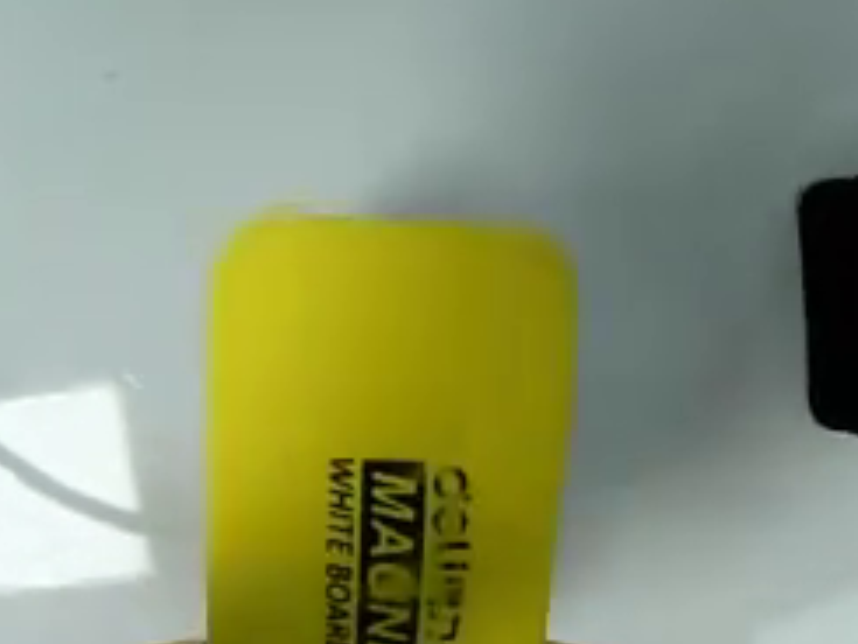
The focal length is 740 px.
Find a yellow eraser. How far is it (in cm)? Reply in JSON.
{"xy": [390, 372], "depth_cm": 9.6}
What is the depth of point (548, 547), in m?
0.098
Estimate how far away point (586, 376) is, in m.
0.180
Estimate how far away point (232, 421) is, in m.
0.095
